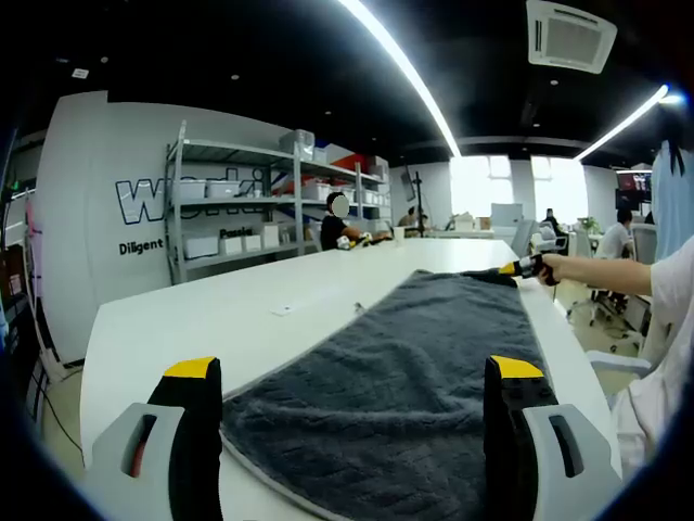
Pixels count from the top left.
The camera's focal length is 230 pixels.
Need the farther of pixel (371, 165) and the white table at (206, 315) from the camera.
Pixel (371, 165).
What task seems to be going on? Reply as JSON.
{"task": "handling or spreading a dark grey cloth on a table with grippers"}
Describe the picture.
A fisheye view of an office shows a gripper in front of a dark grey cloth on a white table, with a person at the right holding another device at the cloth's far end and shelves and other people behind.
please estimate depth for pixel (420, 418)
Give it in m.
0.168 m.
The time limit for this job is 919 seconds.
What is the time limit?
919 seconds
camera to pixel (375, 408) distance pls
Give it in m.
0.192 m.
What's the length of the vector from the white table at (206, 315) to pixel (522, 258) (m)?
0.796 m.
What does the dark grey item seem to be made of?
It seems to be made of soft, plush fabric.
